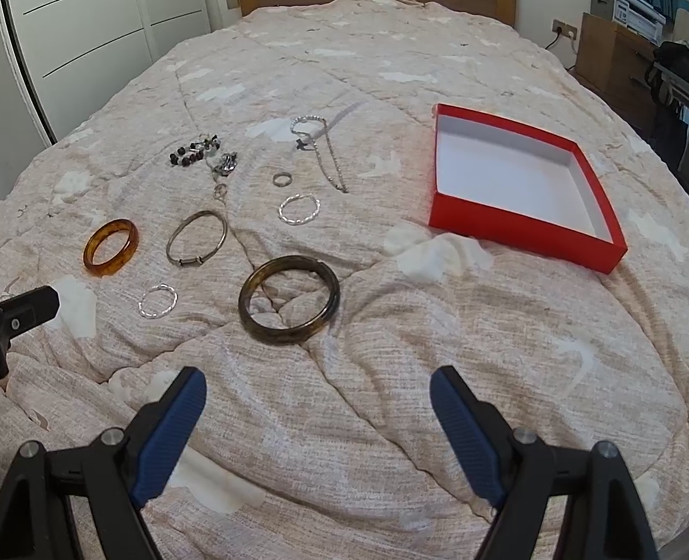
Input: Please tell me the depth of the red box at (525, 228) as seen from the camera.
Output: 24.0 cm
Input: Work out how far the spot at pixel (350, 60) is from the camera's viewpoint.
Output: 63.5 cm
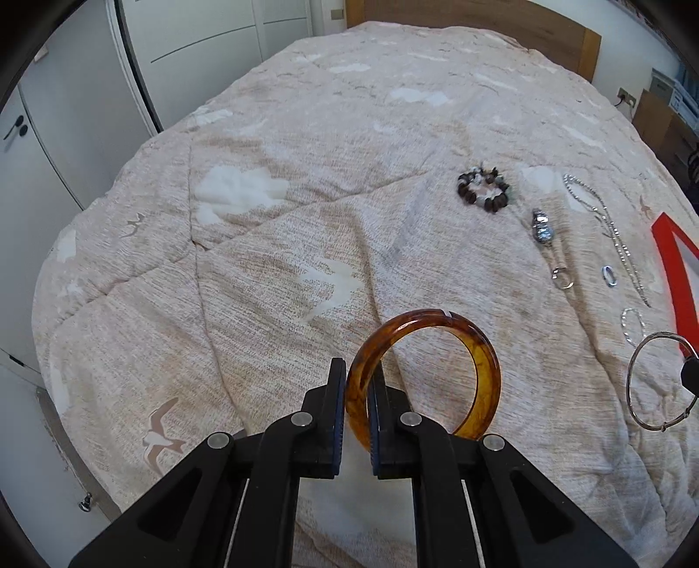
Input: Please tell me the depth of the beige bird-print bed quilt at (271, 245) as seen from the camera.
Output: 19.0 cm
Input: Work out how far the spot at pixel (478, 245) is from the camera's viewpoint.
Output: 18.5 cm
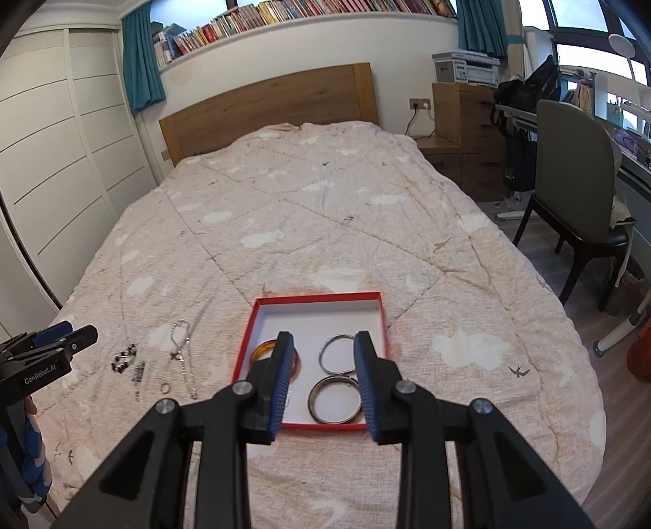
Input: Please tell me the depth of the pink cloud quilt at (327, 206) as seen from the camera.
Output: 72.7 cm
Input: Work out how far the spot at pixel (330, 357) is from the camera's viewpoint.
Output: 35.6 cm
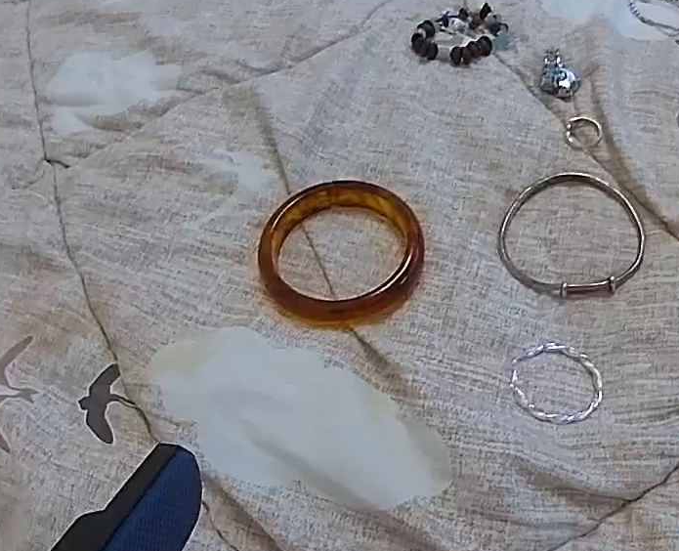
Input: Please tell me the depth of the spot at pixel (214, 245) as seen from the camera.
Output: 28.7 cm
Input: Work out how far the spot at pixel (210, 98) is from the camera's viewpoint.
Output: 34.0 cm
